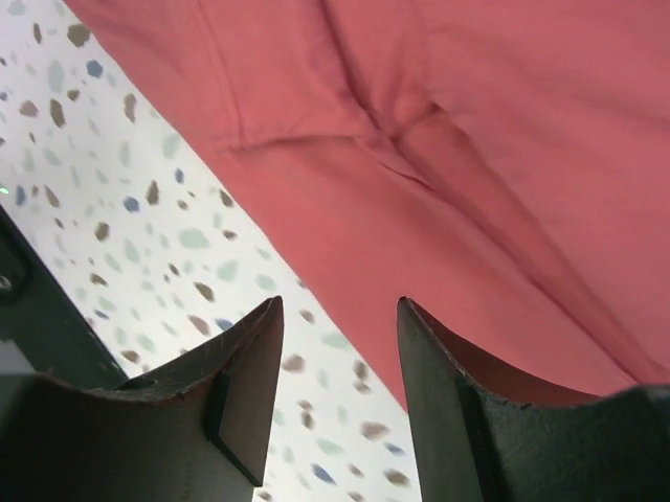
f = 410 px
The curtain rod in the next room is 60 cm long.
Prompt: Compared with the spot at 235,277, is the shirt near 503,137 closer to the camera?
Response: Yep.

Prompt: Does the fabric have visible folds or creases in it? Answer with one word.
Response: Yes

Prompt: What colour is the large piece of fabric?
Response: The fabric is a coral red.

Prompt: The spot at 406,80 is it farther from camera than the spot at 163,217?
Response: Nope.

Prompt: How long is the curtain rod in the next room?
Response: The curtain rod is 60 cm long.

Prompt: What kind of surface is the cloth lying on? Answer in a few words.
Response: A white speckled surface

